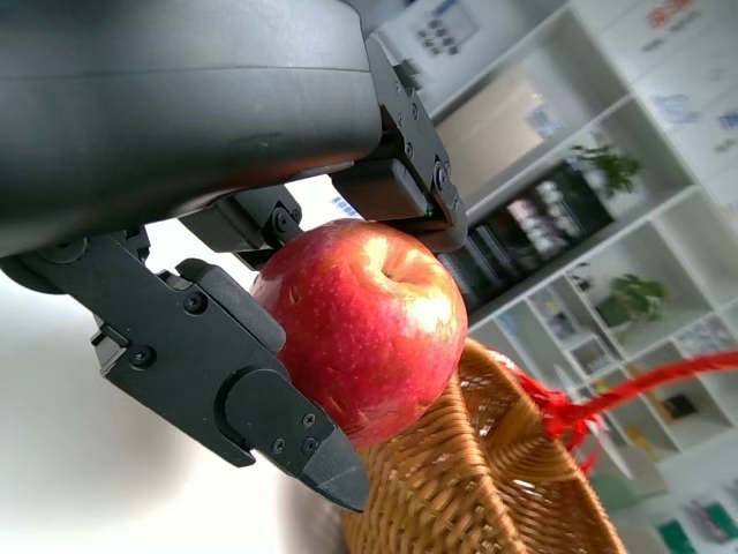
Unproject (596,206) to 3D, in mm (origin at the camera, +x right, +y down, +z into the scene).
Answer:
(1602, -515, 3290)

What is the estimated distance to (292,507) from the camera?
0.211 metres

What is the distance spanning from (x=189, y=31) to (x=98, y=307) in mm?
46

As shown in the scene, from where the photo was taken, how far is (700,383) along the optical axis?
326.4 centimetres

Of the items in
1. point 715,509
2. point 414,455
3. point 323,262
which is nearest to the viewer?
point 323,262

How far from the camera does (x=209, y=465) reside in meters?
0.189

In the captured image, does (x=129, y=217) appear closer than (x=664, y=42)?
Yes

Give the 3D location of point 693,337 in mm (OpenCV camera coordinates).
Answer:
(2260, 430, 3214)

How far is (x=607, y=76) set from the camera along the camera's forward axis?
303.7cm

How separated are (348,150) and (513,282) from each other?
3578 millimetres

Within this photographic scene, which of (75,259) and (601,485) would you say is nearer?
(75,259)

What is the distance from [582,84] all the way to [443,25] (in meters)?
1.068

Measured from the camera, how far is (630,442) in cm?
343.4

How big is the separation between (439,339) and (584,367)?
3693 millimetres

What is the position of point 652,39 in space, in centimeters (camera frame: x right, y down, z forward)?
(175.9, -151.0, 287.5)

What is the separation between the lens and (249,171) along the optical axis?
0.251ft

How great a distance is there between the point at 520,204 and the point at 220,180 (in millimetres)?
3537

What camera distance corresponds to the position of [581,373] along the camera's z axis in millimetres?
3382

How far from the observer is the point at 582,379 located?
3.384 meters

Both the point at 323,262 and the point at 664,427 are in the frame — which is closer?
the point at 323,262

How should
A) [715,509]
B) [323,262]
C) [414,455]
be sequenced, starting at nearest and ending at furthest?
[323,262], [414,455], [715,509]

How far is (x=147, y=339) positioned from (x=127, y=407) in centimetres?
11.7

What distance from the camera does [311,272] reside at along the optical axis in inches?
5.26
